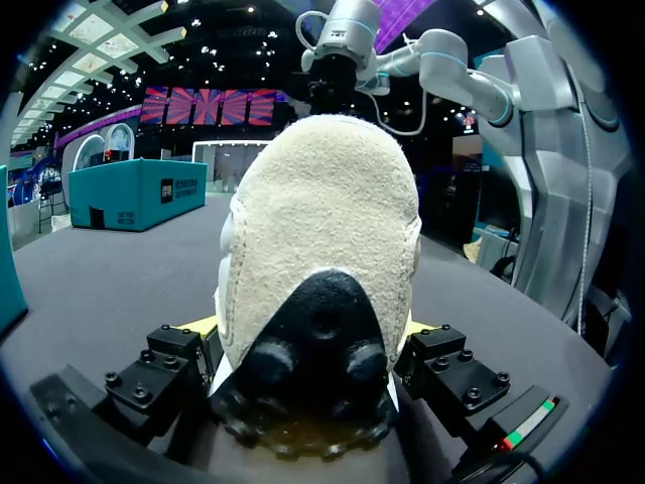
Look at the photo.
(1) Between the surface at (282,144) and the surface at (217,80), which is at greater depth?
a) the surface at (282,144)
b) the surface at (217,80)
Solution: b) the surface at (217,80)
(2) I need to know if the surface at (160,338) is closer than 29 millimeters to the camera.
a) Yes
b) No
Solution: b) No
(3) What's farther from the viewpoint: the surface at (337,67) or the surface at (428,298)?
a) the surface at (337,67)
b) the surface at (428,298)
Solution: a) the surface at (337,67)
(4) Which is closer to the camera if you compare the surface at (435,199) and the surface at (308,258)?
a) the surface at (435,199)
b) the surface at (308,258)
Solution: b) the surface at (308,258)
